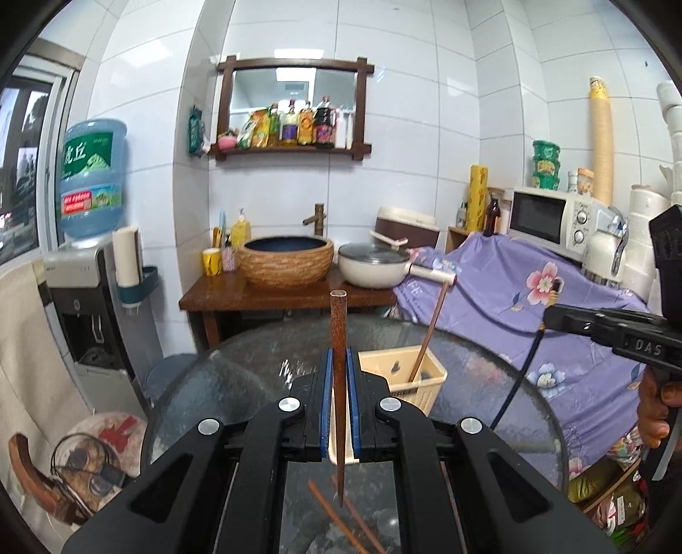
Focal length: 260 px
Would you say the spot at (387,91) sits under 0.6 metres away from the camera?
no
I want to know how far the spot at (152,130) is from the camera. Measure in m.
0.626 metres
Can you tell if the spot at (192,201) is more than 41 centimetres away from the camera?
yes
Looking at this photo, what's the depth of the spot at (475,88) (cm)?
110.5 centimetres
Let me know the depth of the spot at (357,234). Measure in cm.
132.8 centimetres
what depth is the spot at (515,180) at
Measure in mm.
1024 millimetres
